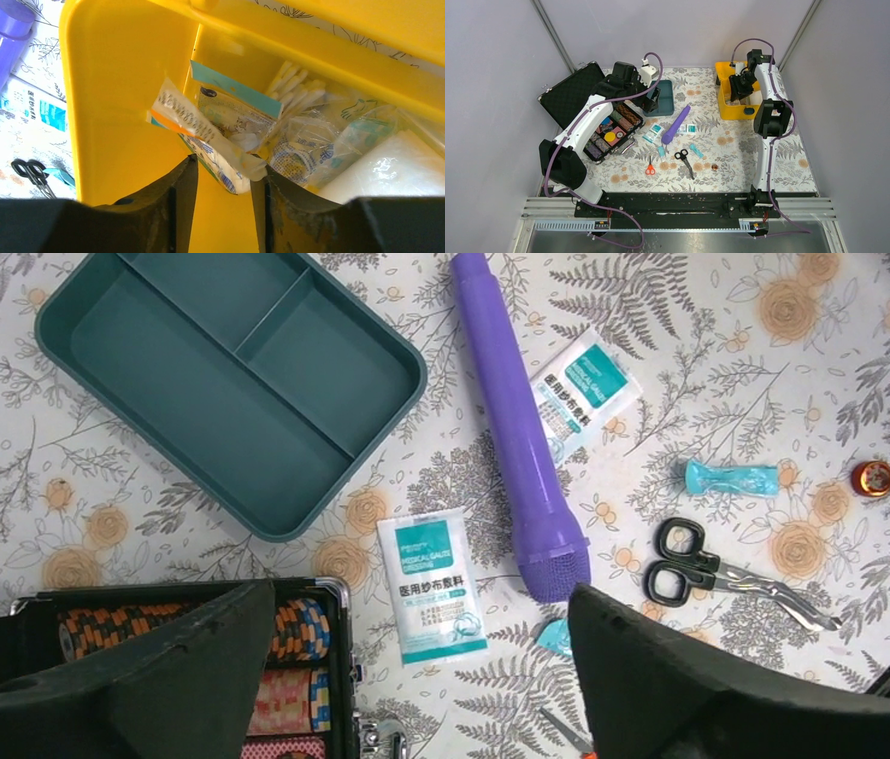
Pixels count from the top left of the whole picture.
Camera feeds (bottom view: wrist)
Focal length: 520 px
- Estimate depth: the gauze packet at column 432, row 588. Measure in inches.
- Around 13.9 inches.
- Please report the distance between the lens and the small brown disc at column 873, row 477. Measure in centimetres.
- Looks like 37.7 centimetres.
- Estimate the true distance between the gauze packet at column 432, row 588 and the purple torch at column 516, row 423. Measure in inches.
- Best guess: 4.8 inches.
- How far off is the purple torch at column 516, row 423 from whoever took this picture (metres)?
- Estimated at 0.332 metres.
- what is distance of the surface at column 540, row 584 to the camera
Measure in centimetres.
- About 32.4 centimetres from the camera.
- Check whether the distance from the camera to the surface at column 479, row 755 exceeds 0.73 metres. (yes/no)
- No.
